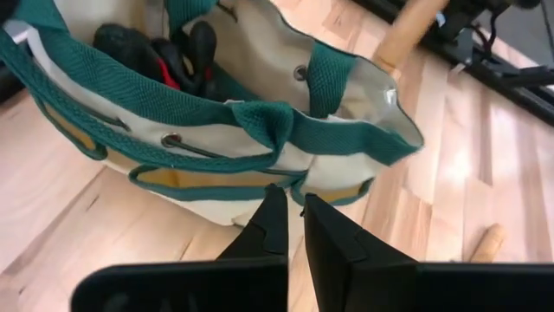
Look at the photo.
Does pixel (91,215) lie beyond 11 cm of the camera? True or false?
True

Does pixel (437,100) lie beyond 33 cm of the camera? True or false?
True

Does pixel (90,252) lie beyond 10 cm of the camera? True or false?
True

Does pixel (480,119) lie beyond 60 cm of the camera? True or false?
False

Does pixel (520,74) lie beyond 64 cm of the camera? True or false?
False

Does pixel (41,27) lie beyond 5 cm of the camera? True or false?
True

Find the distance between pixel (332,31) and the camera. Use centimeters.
40.6 cm

